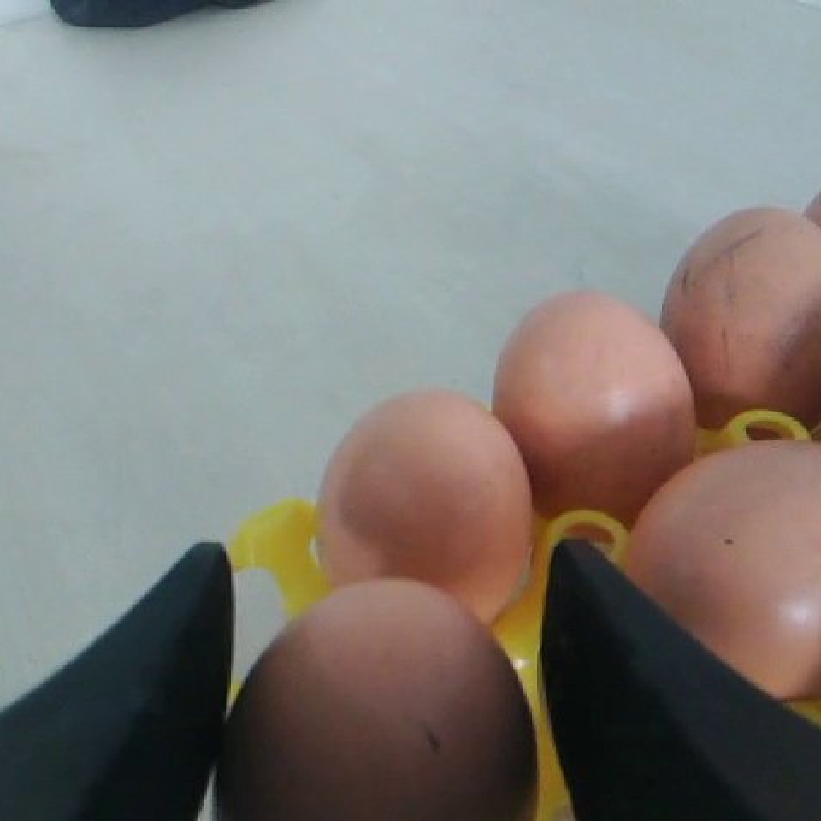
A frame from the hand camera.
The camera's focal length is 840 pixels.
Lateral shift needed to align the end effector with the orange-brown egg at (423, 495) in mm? 6 mm to the right
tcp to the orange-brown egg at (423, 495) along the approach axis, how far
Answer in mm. 35 mm
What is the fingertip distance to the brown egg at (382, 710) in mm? 30 mm
